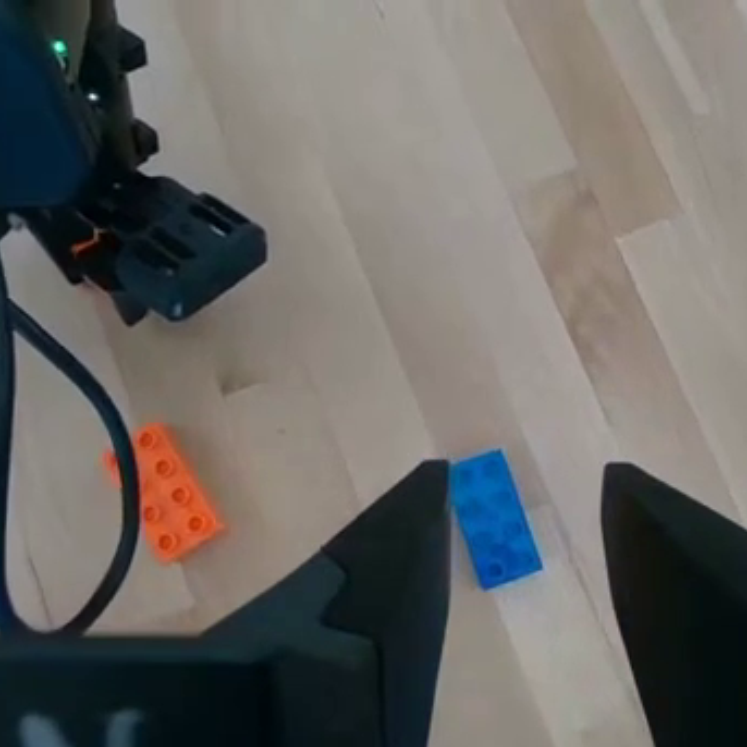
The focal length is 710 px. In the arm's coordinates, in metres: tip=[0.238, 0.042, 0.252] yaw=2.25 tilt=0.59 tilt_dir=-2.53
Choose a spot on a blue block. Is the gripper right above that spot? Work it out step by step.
Blue block: at (486, 501)
Going straight down, the gripper lands at: (449, 545)
Offset right in the picture ≈ 0.018 m
Offset up in the picture ≈ 0.022 m
Picture right, in the arm's axes = (cos(yaw), sin(yaw)) = (cos(2.25), sin(2.25)) = (-0.628, 0.778)
Picture up, in the arm's axes = (-sin(yaw), cos(yaw)) = (-0.778, -0.628)
Move = offset right × picture right + offset up × picture up = 0.018 × (-0.628, 0.778) + 0.022 × (-0.778, -0.628) = (-0.028, 0.000) m
Goal = tip + move = (0.238, 0.042) + (-0.028, 0.000) = (0.210, 0.042) m
Distance to move = √((-0.028)² + 0.000²) = 0.028 m
Lined up (within 0.02 m)? 0.028 ≥ 0.02, so no
